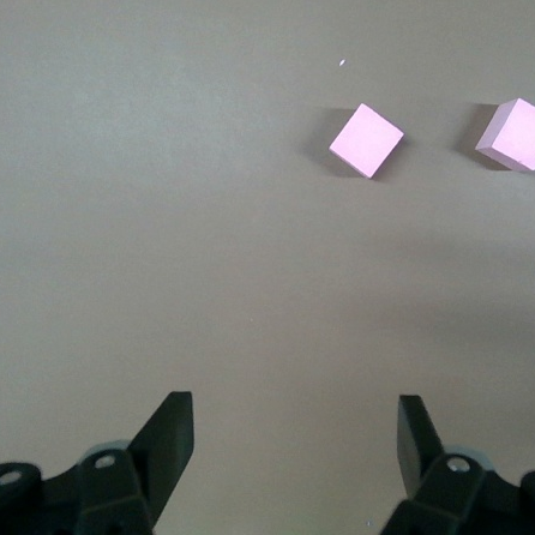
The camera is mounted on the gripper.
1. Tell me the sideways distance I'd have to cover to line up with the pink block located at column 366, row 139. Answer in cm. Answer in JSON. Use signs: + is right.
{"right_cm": 5.8}
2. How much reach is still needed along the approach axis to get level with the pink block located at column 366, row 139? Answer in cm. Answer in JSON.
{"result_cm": 38.4}
